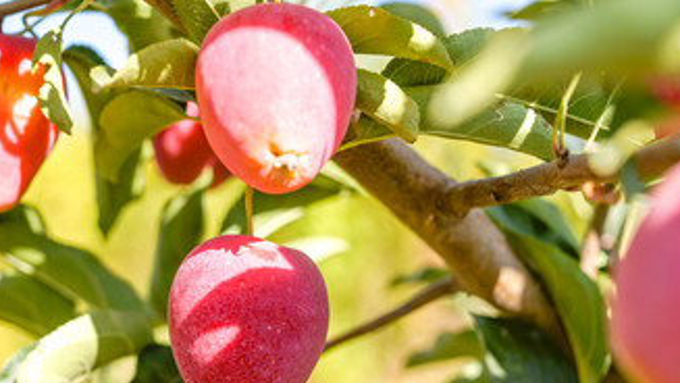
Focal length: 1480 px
Determine the physical width of the dark red apple near (275,92).
A. 96 mm
B. 47 mm
C. 11 mm
D. 23 mm
B
Would you say the green leaf near (641,38) or the dark red apple near (275,92) is farther from the camera?
A. the green leaf
B. the dark red apple
B
In the actual world, the green leaf near (641,38) is how far from the dark red apple near (275,92)?
A. 247 mm
B. 139 mm
B
